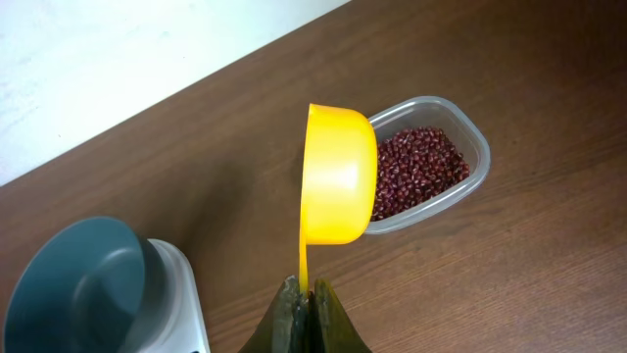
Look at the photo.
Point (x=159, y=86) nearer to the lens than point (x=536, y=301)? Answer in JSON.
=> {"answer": false}
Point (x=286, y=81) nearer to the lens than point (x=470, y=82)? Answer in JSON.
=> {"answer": false}
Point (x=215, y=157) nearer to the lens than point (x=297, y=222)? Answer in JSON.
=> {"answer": false}
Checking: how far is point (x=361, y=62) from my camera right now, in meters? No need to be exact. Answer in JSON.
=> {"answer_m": 0.49}
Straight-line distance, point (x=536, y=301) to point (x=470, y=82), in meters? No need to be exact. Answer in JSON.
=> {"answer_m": 0.27}
